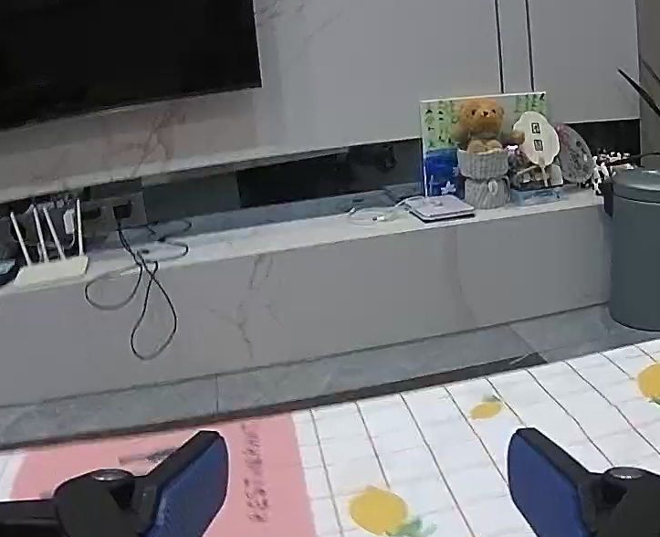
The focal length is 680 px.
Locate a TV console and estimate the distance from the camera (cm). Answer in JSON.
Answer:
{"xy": [181, 300], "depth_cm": 164.9}

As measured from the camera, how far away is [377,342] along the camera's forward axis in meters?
1.775

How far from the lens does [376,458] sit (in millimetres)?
613

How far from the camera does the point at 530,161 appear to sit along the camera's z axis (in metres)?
1.860

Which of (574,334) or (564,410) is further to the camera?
(574,334)

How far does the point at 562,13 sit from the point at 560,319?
0.913 m

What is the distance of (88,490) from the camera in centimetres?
9.3

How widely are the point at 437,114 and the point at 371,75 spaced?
0.220 metres

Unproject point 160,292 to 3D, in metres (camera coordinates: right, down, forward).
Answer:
(-0.414, 0.058, 1.625)

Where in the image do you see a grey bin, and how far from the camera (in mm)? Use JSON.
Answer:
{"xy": [653, 251], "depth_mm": 1609}

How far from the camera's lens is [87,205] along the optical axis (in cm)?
178.4

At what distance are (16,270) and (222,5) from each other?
34.47 inches

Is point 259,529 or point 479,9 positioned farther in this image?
point 479,9

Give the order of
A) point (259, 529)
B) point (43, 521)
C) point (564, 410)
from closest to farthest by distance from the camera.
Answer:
point (43, 521) → point (259, 529) → point (564, 410)

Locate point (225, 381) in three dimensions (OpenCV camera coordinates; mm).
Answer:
(-265, 282, 1686)

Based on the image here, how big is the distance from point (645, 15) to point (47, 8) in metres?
1.758

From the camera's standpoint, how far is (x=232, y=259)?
65.00 inches

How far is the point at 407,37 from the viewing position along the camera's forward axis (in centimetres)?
181.7

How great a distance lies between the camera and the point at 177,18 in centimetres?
161.1
